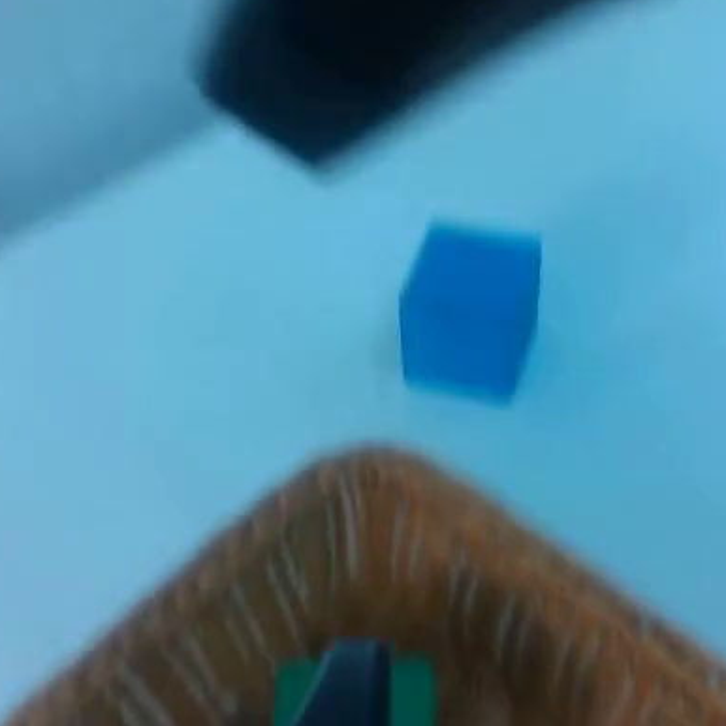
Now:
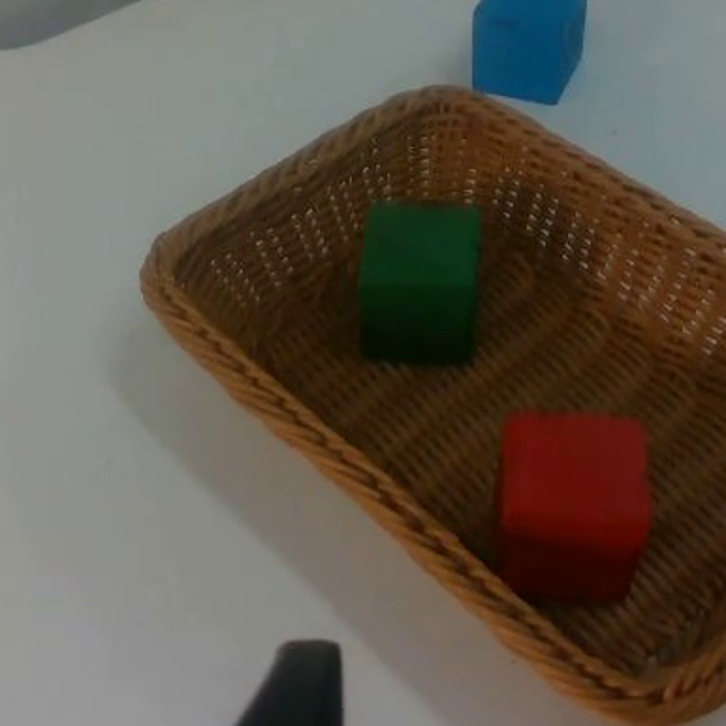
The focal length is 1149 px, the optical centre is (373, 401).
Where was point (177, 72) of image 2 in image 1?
[28, 365]
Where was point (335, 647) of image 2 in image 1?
out of view
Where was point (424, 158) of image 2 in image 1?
[350, 539]
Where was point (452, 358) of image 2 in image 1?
out of view
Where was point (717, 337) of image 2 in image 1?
out of view
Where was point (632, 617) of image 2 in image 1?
out of view
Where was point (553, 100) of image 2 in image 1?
[509, 395]
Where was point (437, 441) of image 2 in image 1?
out of view
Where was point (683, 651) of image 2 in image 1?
out of view
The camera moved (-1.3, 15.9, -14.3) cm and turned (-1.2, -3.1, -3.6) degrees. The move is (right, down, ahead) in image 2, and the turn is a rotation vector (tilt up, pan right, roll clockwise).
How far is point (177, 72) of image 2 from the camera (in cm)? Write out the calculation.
Match in image 1: (28, 365)
Lens distortion: small
Without the rotation = (28, 365) rotated by (1.2, 3.1, 3.6) degrees = (98, 322)
Parallax in y = 322 - 72 = 250 px
Pixels from centre = 322 - 401 = -79 px
Depth = (focal length × move down - pixels from centre × move ahead) / parallax = (1149 × 15.9 - (-79) × (-14.3)) / 250 = (18269.1 - 1129.7) / 250 = 17139.4 / 250 = 68.6 cm
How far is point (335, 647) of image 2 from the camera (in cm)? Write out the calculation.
Match in image 1: out of view, so can't triangulate
Depth ≈ 43.6 cm
